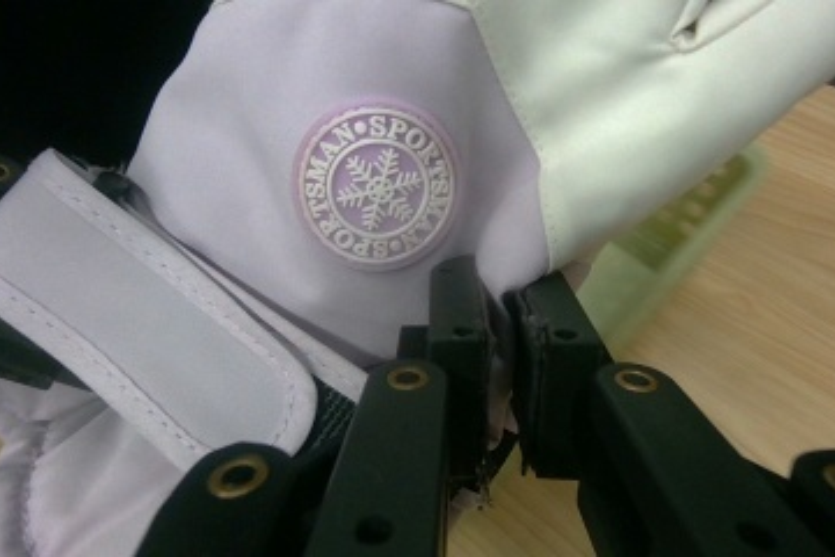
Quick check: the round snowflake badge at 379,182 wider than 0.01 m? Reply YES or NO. YES
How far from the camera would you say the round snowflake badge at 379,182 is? 0.092 m
